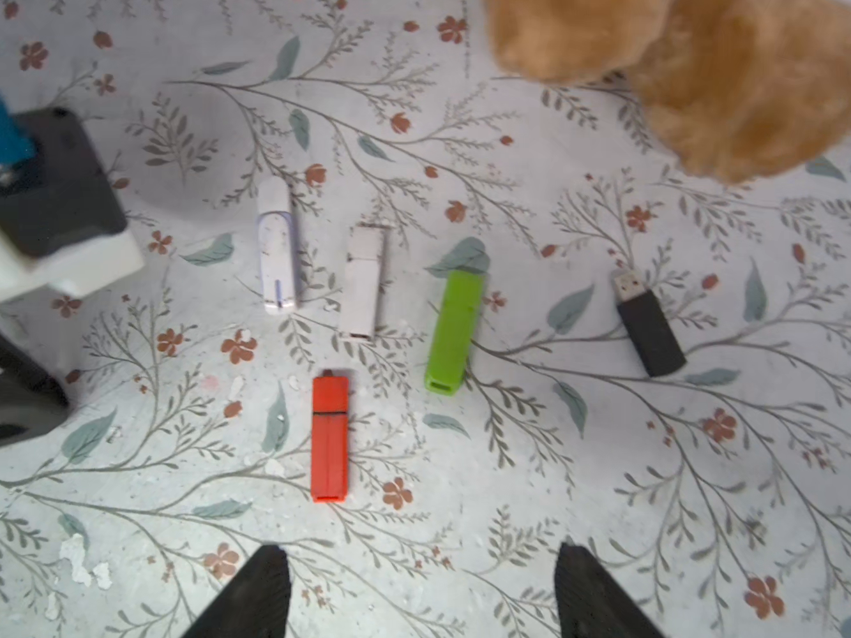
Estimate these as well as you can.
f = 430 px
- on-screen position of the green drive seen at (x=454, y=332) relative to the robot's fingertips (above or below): above
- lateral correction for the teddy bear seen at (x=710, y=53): right
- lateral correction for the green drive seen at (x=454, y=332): right
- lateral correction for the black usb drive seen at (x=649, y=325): right
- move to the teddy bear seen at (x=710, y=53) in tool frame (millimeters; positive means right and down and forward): (105, -102, 122)
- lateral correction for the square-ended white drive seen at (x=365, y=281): left
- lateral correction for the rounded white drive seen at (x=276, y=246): left
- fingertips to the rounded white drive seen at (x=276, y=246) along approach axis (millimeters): 147
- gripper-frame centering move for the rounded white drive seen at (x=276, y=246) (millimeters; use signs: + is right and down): (-75, -27)
